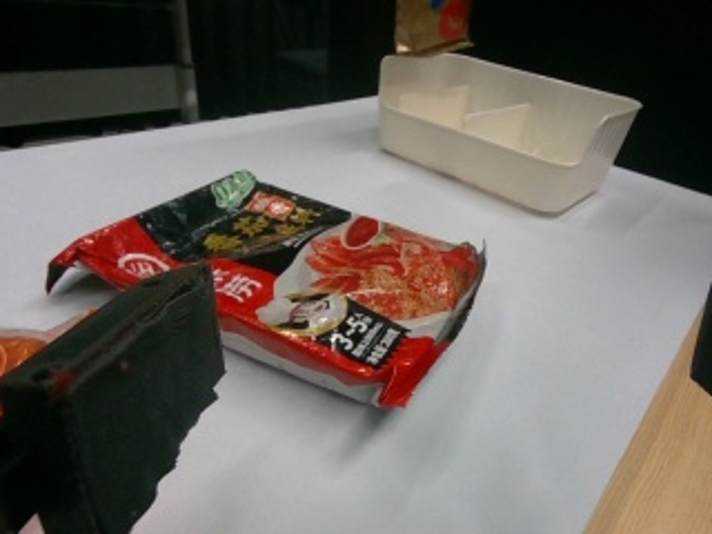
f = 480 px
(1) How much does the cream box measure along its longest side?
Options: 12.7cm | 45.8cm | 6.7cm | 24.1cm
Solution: 24.1cm
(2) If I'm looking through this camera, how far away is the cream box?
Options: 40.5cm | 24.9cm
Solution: 40.5cm
